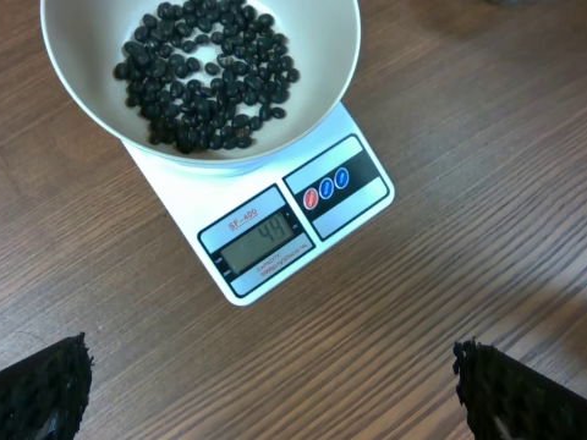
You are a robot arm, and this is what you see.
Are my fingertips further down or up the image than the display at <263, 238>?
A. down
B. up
A

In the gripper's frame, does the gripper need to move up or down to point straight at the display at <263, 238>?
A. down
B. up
A

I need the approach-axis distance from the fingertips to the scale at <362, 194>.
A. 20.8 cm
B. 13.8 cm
A

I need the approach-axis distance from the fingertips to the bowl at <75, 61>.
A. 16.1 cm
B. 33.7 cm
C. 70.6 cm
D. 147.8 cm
A

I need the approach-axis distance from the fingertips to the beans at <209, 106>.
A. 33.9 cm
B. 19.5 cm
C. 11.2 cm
B

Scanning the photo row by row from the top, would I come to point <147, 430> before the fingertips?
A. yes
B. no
B

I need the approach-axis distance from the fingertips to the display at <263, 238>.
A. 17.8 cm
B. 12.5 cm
A

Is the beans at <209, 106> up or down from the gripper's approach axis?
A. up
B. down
A

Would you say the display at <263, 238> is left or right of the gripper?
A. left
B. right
A

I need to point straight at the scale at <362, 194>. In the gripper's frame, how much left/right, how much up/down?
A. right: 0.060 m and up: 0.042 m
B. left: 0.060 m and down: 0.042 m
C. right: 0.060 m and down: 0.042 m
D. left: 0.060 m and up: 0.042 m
C

